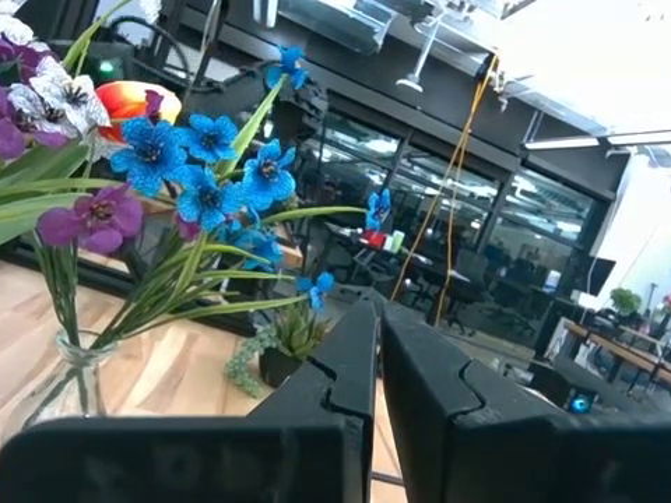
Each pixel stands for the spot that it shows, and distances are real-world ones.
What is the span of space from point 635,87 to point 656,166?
1318 mm

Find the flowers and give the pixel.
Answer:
(208, 197)

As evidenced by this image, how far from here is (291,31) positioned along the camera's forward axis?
4067 mm

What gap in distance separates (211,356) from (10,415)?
267mm

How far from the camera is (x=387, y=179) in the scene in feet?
14.380

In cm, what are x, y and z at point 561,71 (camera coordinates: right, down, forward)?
(188.0, -149.6, 374.1)

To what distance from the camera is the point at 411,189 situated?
441.7 centimetres

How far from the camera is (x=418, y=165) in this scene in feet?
14.408

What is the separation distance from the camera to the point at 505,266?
459.2 cm

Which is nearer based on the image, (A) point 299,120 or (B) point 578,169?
(A) point 299,120

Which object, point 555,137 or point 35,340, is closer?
point 35,340

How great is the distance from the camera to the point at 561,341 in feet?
11.740

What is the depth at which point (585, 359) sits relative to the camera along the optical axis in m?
3.493

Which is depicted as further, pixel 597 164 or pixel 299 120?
pixel 597 164

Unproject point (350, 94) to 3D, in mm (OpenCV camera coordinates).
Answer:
(136, -1451, 4212)

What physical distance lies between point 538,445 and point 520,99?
490.7 cm

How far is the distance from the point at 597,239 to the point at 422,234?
6.100 ft

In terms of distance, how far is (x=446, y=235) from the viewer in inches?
177.26
